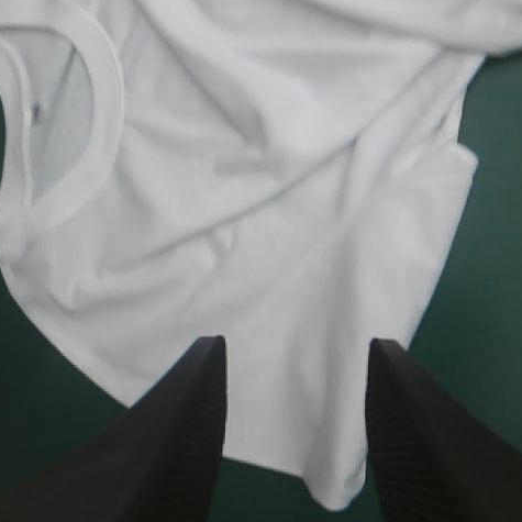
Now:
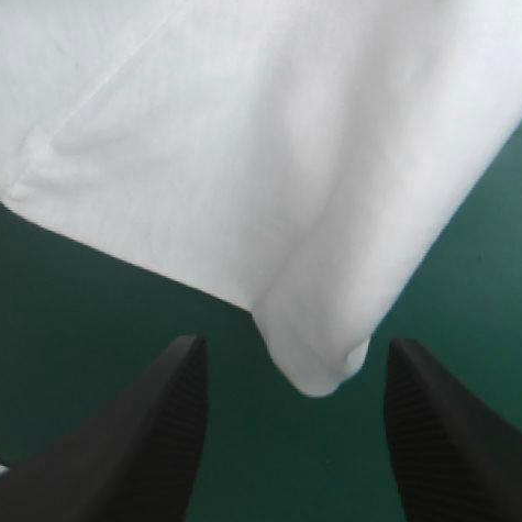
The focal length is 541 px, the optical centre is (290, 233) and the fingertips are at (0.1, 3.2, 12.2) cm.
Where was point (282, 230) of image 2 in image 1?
[309, 426]
